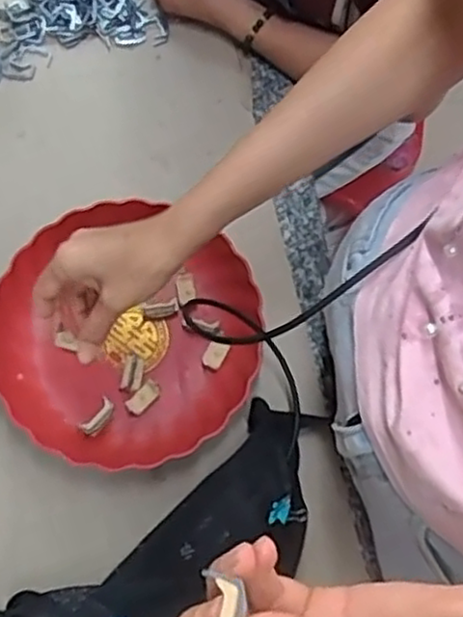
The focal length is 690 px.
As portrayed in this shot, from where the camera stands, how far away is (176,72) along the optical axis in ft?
2.537

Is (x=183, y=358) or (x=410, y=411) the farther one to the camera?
(x=183, y=358)

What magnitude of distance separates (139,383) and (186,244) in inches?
9.16

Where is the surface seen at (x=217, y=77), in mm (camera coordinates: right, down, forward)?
(-16, -264, 768)

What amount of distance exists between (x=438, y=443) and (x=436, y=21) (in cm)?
23.4

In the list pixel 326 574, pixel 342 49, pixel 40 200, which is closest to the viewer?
pixel 342 49

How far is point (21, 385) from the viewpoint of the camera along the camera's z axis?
25.43 inches

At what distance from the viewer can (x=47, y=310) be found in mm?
511

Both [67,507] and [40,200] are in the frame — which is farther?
[40,200]

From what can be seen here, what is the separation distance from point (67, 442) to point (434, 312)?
381mm

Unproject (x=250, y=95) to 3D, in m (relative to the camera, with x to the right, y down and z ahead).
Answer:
(0.021, -0.240, 0.762)

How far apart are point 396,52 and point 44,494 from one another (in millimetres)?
477

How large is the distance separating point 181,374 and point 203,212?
250 millimetres

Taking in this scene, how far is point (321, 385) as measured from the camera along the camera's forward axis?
0.672 meters

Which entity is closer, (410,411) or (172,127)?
(410,411)

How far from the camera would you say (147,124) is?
29.82 inches

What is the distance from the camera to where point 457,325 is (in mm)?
364

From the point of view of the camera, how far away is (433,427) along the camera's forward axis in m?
0.381

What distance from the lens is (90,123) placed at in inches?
29.74

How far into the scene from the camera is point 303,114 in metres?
0.431

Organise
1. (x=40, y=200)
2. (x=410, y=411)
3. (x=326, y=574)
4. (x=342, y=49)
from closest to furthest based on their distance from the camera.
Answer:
(x=410, y=411) < (x=342, y=49) < (x=326, y=574) < (x=40, y=200)

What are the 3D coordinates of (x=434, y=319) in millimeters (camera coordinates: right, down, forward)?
(106, 5, 374)

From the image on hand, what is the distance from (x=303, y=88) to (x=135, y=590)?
38.2cm
